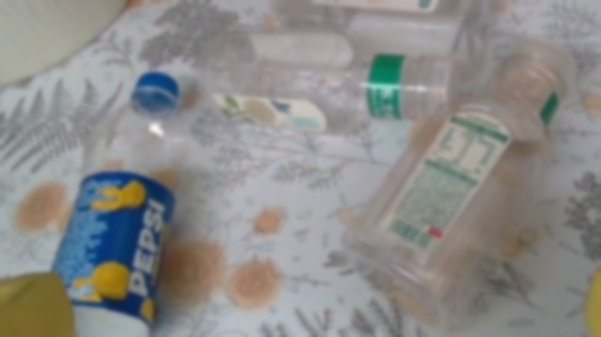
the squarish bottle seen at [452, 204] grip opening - 67 mm
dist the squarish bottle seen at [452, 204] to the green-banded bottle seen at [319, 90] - 114 mm
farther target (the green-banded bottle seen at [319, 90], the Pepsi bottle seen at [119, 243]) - The green-banded bottle
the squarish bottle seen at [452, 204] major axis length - 161 mm
